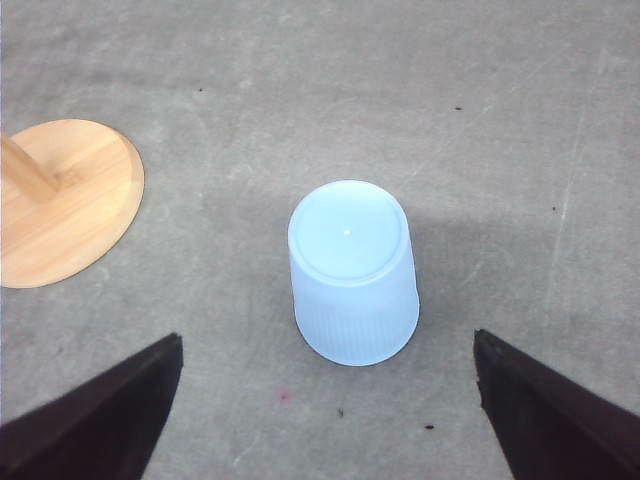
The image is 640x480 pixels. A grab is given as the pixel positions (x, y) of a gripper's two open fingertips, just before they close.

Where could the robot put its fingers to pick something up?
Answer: [[275, 282], [428, 262]]

